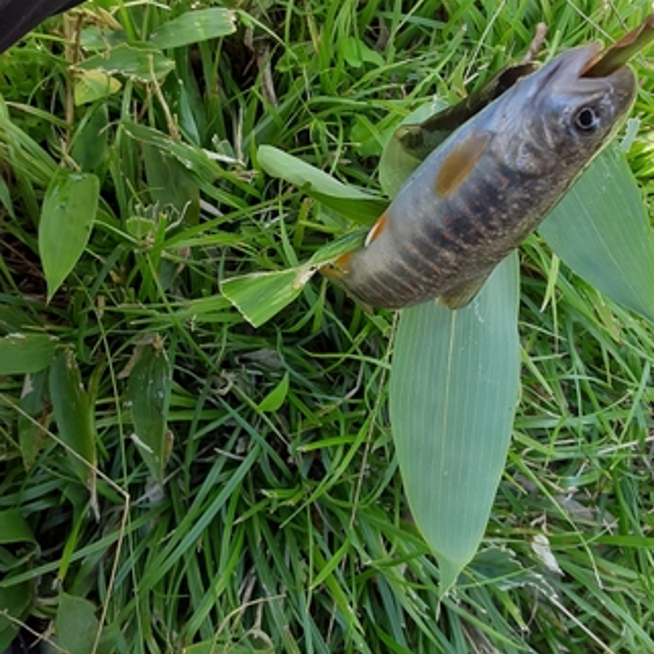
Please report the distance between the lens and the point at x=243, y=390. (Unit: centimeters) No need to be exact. 56
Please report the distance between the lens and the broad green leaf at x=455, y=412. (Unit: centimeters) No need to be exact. 48
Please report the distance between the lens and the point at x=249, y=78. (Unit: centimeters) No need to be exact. 61
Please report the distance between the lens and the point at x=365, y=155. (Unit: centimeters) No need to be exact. 60
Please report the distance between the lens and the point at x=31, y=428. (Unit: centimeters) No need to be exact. 52
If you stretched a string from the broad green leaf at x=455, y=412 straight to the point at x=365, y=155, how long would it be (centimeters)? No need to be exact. 17
